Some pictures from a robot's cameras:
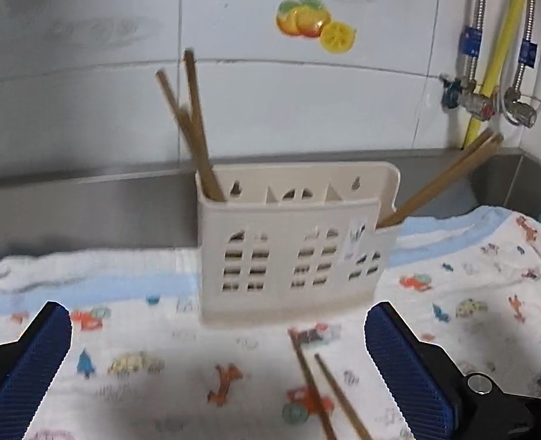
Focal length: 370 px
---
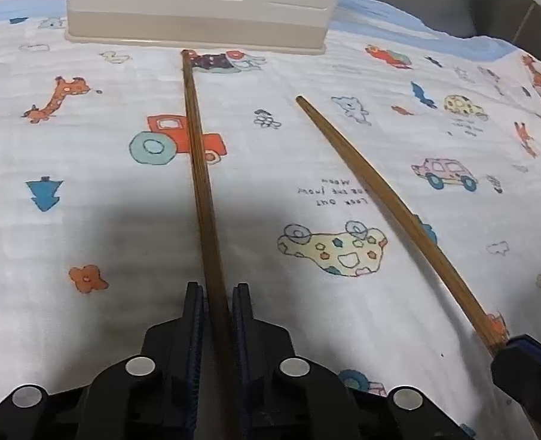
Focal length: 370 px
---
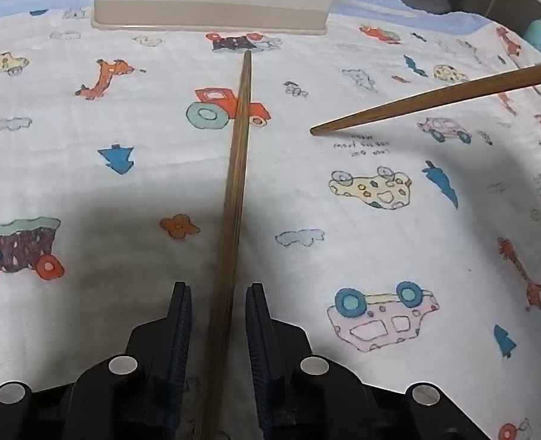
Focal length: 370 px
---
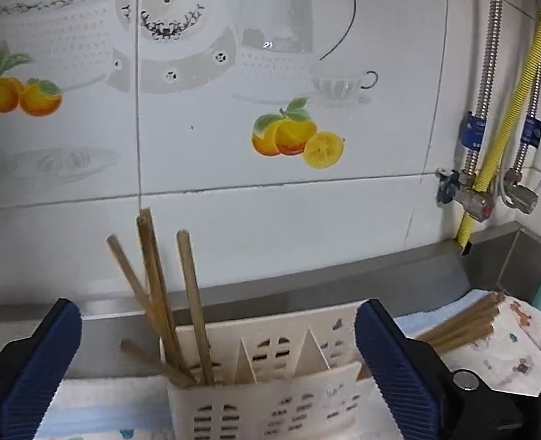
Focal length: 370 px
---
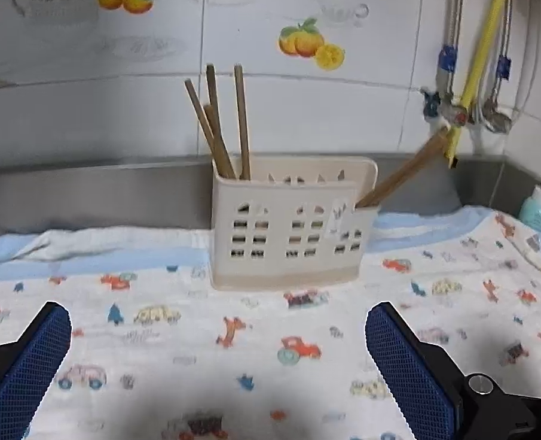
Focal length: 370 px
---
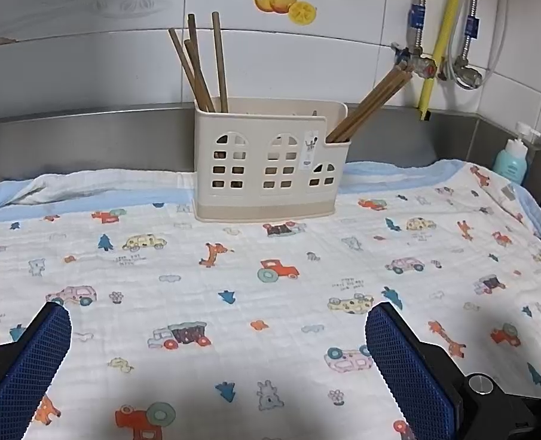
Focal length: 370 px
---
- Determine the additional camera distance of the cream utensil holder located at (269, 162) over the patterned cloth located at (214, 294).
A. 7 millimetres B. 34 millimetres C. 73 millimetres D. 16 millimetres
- C
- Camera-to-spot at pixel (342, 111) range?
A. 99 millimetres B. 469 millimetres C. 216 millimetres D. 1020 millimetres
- B
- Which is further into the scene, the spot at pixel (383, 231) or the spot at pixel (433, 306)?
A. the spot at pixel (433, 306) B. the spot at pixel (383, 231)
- B
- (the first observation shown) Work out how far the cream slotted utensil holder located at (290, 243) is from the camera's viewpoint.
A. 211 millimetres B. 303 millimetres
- B
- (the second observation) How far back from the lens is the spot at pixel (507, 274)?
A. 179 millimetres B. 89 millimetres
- A
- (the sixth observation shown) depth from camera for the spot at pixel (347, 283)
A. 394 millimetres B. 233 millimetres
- A
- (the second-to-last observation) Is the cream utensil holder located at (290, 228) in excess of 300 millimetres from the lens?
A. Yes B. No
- A
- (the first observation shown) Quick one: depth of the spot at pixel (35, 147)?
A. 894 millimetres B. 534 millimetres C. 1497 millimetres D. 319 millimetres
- D
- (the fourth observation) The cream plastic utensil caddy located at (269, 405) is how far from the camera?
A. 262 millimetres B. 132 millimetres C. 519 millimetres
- A
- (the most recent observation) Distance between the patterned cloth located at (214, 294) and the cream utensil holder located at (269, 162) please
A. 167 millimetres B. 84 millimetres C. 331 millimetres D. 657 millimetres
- A
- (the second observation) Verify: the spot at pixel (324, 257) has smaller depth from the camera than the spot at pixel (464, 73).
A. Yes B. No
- A
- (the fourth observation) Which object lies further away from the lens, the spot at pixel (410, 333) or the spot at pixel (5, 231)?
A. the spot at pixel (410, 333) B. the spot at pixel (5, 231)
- A
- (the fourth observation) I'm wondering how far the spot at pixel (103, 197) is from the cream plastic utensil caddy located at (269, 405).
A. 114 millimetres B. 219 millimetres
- B
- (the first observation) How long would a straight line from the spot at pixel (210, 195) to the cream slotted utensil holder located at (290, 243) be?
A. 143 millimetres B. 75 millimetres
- B
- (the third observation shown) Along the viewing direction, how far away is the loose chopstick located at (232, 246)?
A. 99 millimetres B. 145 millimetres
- B
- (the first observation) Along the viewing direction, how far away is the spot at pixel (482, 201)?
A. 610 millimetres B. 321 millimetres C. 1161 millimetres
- A
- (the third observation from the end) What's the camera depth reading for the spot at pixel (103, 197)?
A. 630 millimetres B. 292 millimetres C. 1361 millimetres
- B
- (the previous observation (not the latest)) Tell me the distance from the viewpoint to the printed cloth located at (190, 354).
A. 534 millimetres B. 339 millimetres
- B
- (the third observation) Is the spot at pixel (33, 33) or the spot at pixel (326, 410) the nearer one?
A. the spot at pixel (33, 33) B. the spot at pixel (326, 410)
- B
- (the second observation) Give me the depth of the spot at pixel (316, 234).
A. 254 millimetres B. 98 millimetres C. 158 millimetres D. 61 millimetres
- C
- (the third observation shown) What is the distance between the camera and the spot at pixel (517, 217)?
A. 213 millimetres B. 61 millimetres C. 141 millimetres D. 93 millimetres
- A
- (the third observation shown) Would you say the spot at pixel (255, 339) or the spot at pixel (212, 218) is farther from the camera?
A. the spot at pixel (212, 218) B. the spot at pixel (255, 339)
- A
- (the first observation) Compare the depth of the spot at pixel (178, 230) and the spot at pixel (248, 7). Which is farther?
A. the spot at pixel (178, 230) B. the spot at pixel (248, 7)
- A
